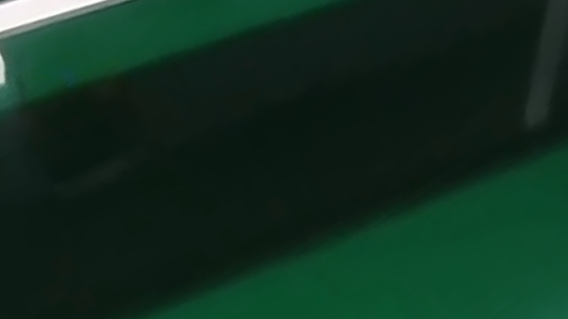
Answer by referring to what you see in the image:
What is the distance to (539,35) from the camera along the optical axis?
925 millimetres

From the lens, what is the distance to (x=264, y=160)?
44.68 inches

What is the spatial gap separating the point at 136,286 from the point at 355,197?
1.189 feet

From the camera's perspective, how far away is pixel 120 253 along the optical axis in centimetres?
110.4

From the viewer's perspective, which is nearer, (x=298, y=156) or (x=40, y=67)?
(x=40, y=67)

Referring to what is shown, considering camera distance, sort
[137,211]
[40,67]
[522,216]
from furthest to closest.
[137,211] → [40,67] → [522,216]

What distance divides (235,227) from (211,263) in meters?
0.067

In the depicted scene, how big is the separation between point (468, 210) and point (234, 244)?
2.184 ft

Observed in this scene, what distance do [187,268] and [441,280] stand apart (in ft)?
2.176

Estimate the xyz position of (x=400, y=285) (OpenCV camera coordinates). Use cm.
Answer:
(8.6, 9.4, 54.5)

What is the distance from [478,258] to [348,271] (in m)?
0.095

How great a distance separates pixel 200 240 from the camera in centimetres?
114.5

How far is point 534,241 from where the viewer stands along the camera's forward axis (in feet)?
1.691

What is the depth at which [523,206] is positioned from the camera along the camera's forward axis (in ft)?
1.691

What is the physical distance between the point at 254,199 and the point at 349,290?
1.990 feet

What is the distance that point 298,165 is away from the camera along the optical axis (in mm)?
1136

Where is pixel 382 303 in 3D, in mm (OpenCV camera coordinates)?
(73, 107, 547)

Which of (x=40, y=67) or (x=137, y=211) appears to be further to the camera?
(x=137, y=211)

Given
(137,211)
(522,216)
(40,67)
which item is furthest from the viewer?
(137,211)

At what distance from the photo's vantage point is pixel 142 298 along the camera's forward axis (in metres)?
1.115

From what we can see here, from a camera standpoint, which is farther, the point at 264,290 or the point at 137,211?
the point at 137,211

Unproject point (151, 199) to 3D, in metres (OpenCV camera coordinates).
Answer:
(-0.205, 0.061, 1.118)

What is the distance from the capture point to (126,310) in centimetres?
110.3
